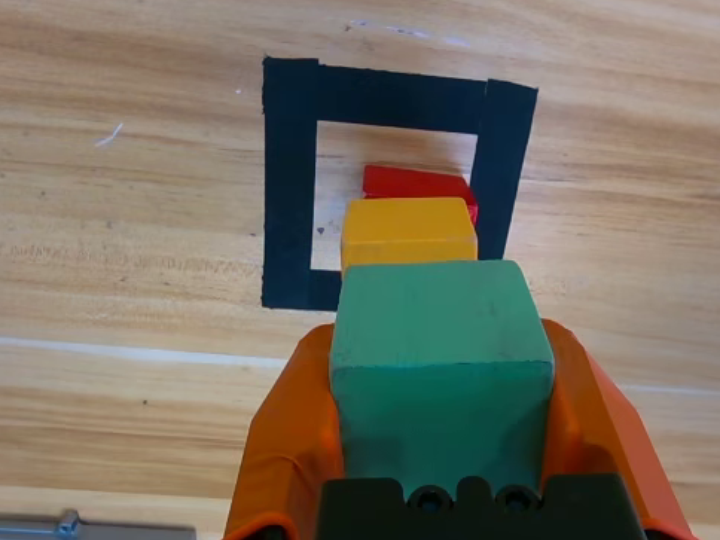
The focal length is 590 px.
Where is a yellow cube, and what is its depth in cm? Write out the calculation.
Location: (384, 229)
Endpoints: (342, 236), (472, 224)
Size in the image = √((472 − 342)² + (236 − 224)²) = 131 px
Actual size ≈ 3.7 cm
Depth = focal length × actual size ÷ size in the image = 590 × 3.7 ÷ 131 = 16.7 cm
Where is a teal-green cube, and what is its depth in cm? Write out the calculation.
Location: (439, 357)
Endpoints: (330, 377), (552, 377)
Size in the image = 552 − 330 = 222 px
Actual size ≈ 4.1 cm
Depth = focal length × actual size ÷ size in the image = 590 × 4.1 ÷ 222 = 10.9 cm
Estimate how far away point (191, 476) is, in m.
0.30
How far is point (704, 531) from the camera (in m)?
0.34
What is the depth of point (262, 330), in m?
0.27
